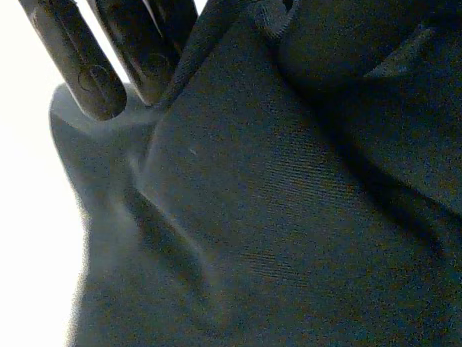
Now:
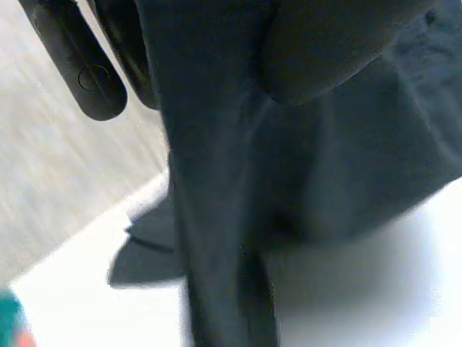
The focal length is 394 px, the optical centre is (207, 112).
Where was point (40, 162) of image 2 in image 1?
out of view
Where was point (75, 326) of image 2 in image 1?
out of view
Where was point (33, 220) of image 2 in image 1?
out of view
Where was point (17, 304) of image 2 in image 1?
out of view
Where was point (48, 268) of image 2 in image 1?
out of view
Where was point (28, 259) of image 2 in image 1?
out of view
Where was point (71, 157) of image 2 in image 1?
out of view
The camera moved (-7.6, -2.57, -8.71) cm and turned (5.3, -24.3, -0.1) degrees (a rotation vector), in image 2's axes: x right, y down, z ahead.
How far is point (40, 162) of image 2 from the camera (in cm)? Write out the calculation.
Same point in image 1: out of view, so can't triangulate
Estimated depth: about 60.5 cm
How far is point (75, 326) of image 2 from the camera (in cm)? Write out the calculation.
Same point in image 1: out of view, so can't triangulate
Estimated depth: about 41.1 cm
